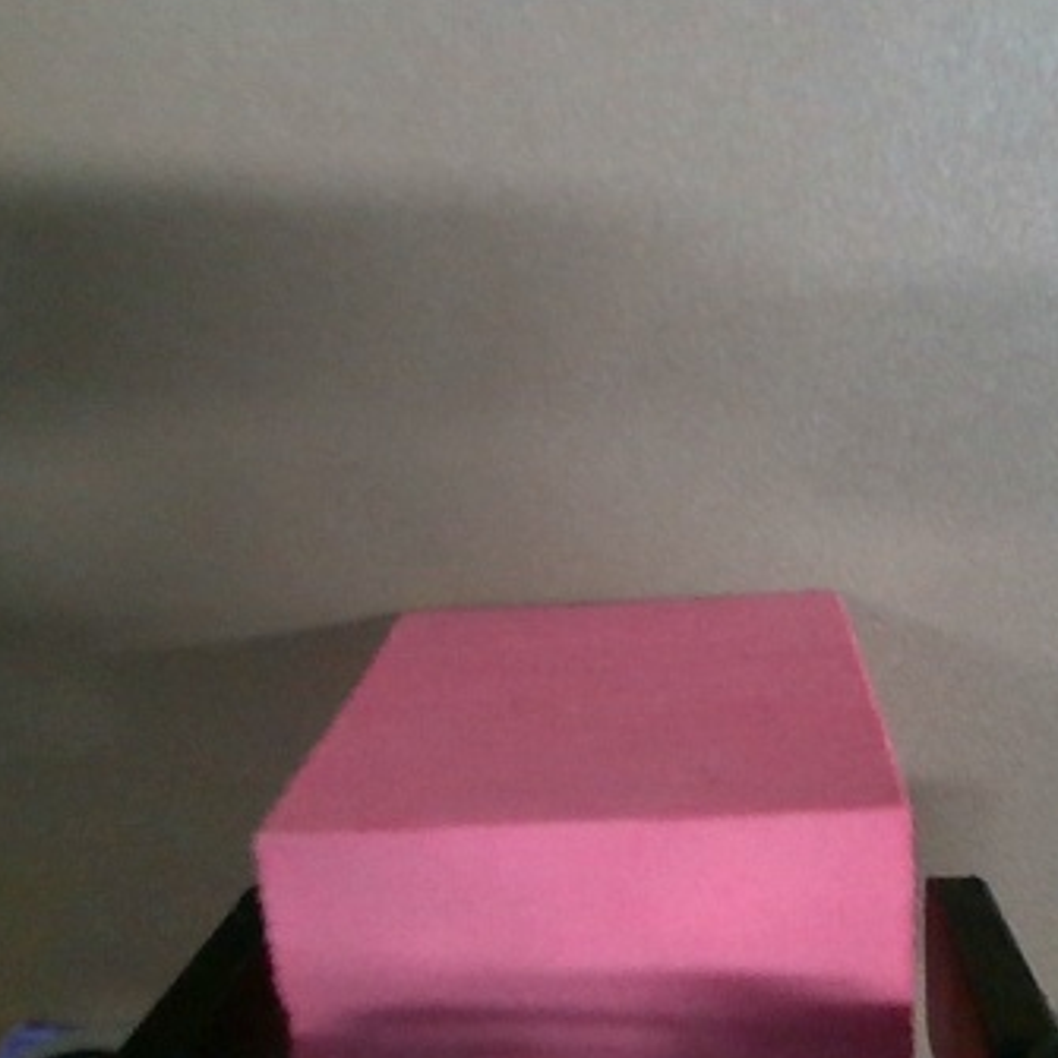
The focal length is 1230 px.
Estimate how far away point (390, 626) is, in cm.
16.7
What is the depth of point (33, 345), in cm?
15.8
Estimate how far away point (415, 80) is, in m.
0.151
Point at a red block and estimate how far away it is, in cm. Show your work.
Pixel: (585, 863)
Edge pixels: (266, 906), (911, 906)
Span in the image = 911 − 266 = 645 px
Actual span ≈ 5.9 cm
Distance from the camera = focal length × actual span / span in the image = 1230 × 5.9 / 645 = 11.3 cm
